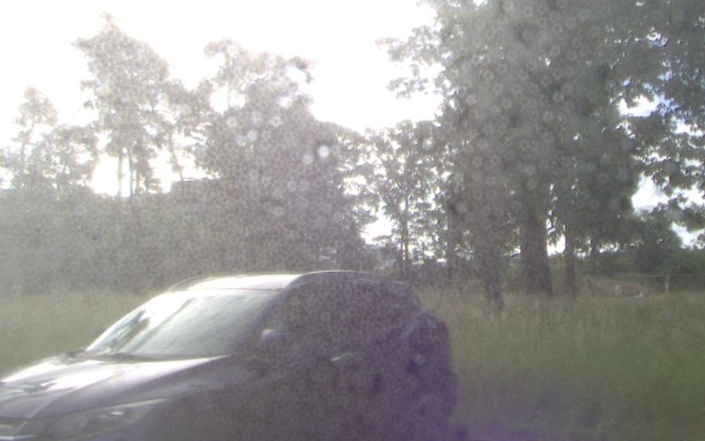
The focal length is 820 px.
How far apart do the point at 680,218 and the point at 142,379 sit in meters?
27.6

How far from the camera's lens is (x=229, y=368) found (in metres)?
4.99

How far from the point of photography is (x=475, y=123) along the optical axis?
23814mm

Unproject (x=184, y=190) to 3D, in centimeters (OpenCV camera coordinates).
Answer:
(-1522, -257, 7585)

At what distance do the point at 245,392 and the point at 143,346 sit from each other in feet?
5.41

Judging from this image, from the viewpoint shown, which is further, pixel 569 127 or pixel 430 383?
pixel 569 127

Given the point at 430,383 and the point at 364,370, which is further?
the point at 430,383

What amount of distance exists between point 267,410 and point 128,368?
0.87m

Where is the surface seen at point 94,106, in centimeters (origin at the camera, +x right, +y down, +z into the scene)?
(-1729, -729, 5683)

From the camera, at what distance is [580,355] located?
26.9 ft

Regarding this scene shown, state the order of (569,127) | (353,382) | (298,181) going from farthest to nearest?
(298,181), (569,127), (353,382)

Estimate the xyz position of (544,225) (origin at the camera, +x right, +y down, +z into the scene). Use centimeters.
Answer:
(644, 18, 2742)

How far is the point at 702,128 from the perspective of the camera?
26486 mm

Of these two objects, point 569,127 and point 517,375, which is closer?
point 517,375

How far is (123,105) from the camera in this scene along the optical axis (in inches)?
2220

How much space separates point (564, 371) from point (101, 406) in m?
5.33

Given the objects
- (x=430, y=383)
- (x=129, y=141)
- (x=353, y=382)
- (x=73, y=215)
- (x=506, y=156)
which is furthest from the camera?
(x=73, y=215)

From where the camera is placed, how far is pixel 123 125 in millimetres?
55250

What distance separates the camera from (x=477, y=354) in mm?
8876

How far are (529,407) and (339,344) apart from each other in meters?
2.54

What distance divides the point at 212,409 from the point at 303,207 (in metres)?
55.9

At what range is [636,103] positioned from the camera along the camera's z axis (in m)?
33.7

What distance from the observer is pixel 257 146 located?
68085mm
